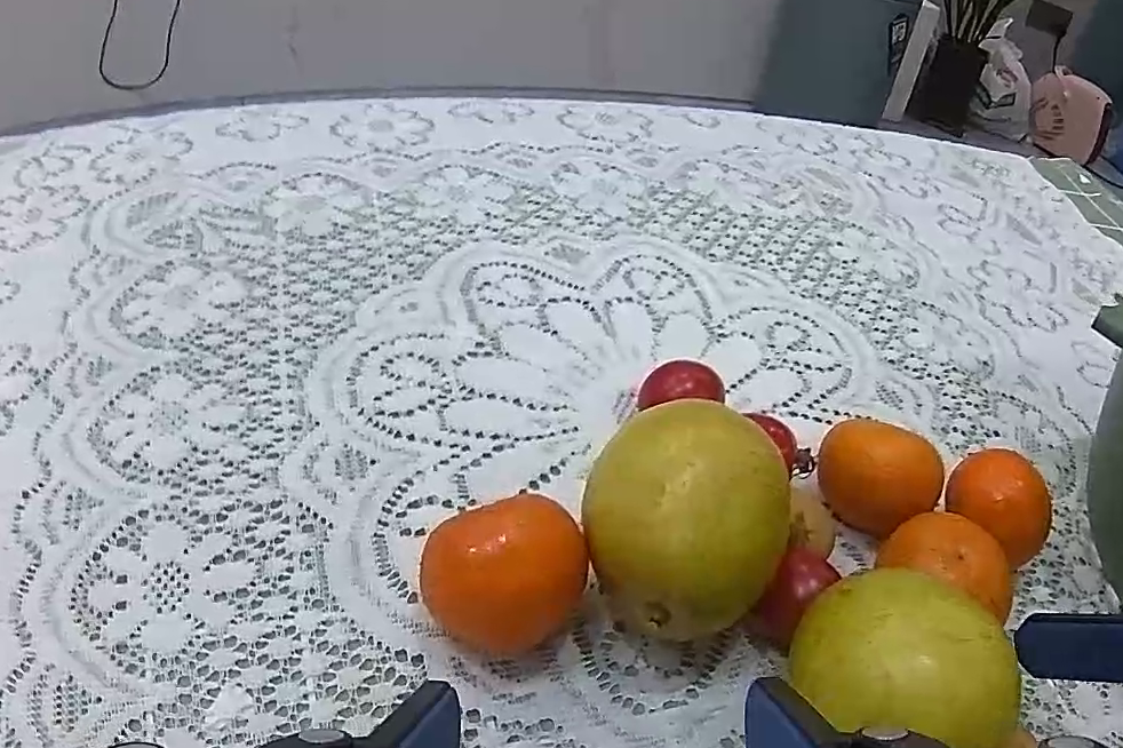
**Question:** Let me know whether the orange at 504,570 exceeds 9.2 cm in width. True or false?
**Answer:** false

**Question:** Depth of the orange at 504,570 from the viewer (cm)? Round it. Leave out the unit.
**Answer:** 22

